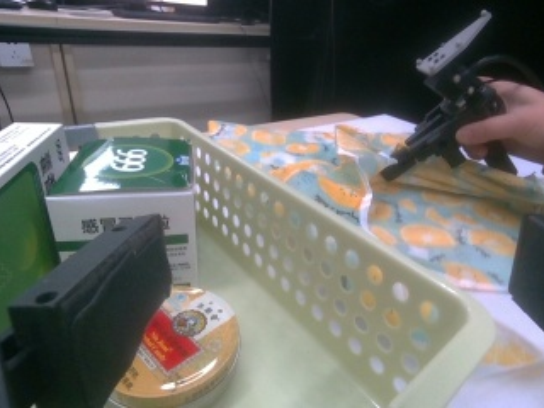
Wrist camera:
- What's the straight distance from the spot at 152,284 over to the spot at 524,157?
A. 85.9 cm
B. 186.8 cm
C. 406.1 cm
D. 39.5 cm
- D.
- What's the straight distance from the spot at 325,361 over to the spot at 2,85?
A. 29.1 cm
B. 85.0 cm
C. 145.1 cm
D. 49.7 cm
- C.
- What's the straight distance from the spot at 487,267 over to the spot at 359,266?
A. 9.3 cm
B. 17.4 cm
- B.
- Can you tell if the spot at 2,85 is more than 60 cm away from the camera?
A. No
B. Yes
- B.
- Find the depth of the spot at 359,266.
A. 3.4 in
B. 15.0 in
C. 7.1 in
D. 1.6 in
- C.
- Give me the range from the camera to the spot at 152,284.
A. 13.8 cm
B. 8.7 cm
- B.
